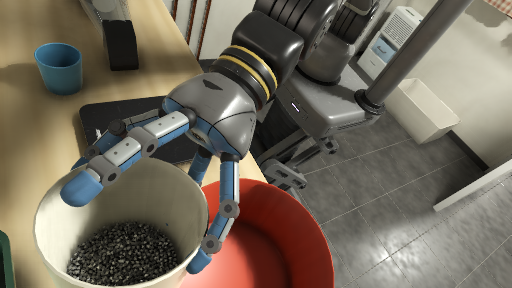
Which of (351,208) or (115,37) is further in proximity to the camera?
(351,208)

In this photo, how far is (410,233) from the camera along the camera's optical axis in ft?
5.861

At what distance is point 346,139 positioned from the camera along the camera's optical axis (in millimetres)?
2138

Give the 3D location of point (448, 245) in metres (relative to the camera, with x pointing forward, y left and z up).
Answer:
(1.826, -1.178, -0.621)

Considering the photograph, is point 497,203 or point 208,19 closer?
point 208,19

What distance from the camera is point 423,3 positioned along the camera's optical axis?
8.482 ft

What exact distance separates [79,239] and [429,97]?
2.881 metres

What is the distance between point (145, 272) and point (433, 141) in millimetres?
2727

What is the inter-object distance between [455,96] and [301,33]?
2806 millimetres

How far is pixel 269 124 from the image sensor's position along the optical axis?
0.990m

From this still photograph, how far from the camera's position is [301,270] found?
0.462 m

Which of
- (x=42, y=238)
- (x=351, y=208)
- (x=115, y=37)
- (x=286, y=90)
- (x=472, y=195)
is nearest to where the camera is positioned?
(x=42, y=238)

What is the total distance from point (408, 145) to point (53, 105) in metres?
2.383

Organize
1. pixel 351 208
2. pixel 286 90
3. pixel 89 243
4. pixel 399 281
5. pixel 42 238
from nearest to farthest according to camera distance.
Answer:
pixel 42 238 → pixel 89 243 → pixel 286 90 → pixel 399 281 → pixel 351 208

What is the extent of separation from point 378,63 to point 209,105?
2.828 m

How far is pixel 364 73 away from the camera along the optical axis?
2.836m

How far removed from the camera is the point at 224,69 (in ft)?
0.808

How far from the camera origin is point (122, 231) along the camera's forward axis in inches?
11.94

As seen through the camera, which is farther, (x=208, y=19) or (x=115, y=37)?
(x=208, y=19)

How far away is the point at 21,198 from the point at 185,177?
329 millimetres

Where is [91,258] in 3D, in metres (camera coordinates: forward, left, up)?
(0.284, 0.156, -0.109)

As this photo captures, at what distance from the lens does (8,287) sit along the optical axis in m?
0.323

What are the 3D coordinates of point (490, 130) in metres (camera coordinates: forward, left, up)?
(2.362, -1.857, 0.107)
